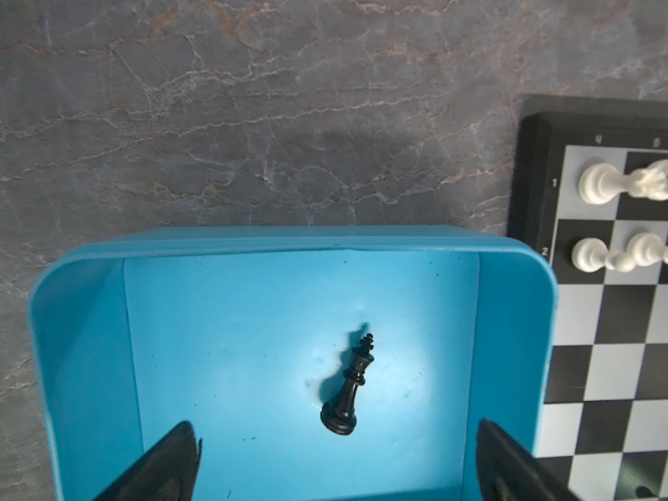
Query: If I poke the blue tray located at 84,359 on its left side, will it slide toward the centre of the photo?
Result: yes
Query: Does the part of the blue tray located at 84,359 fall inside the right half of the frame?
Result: no
